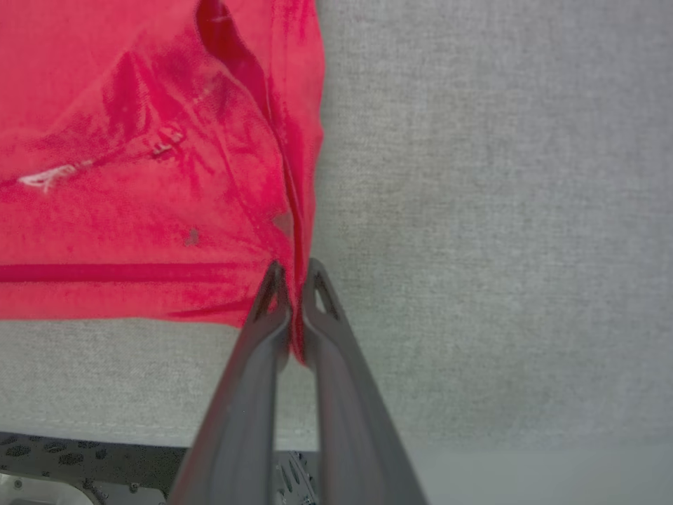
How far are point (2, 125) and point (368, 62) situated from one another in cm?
14.1

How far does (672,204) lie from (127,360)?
0.761ft

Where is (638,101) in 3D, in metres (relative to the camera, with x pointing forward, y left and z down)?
(0.149, -0.123, -0.062)

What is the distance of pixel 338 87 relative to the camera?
0.422 feet

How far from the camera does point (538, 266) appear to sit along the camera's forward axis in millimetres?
145

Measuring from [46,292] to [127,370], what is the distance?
44 mm

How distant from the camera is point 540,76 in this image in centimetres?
14.2

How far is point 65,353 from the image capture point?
0.12 m

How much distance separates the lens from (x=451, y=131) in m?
0.14

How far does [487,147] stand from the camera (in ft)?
0.46

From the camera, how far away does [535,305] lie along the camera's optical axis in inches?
5.75

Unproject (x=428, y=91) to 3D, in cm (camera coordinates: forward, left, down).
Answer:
(13.4, -3.5, -6.1)

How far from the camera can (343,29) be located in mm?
129

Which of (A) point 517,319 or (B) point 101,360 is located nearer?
(B) point 101,360

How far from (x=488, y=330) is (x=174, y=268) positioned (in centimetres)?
12.5

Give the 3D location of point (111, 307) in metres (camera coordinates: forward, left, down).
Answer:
(0.121, 0.086, 0.021)

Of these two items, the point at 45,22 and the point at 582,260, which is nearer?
the point at 45,22

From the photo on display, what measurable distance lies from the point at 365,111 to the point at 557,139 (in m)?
0.08

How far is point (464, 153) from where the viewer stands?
13.7 cm

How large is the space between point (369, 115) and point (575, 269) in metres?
0.10
